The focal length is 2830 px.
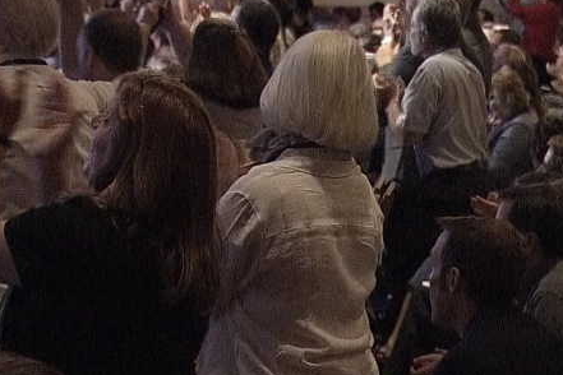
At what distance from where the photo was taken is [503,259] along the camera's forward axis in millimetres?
5831

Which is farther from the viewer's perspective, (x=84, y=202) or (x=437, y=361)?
(x=437, y=361)

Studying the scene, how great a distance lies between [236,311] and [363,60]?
56cm

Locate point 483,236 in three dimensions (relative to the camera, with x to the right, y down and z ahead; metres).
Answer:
(0.42, 0.10, 5.89)

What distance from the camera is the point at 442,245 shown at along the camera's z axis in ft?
19.6

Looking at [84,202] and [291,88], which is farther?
[291,88]

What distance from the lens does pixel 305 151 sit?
5472mm

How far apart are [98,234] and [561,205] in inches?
92.6

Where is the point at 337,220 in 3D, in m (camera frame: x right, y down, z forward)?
(0.11, 0.06, 5.47)

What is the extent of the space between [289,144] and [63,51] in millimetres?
2041

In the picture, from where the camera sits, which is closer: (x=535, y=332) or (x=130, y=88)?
(x=130, y=88)

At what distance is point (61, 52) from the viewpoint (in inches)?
293

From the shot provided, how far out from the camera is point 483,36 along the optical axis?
11.6 meters

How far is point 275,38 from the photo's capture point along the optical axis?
10079 millimetres

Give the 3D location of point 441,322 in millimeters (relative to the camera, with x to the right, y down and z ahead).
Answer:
(338, 285, 5980)

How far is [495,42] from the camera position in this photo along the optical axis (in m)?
13.8

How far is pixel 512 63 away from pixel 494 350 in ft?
19.8

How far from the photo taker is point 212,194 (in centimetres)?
473

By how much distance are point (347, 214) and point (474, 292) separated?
1.48 ft

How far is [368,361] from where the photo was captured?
5684 mm

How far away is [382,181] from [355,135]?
207 inches
